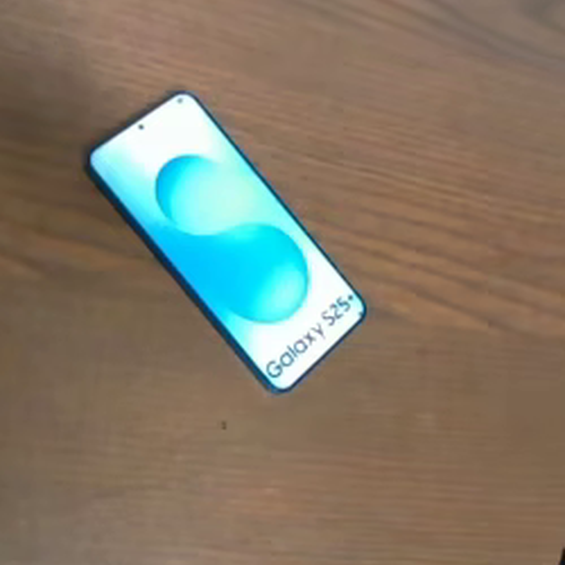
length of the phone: 0.156 meters
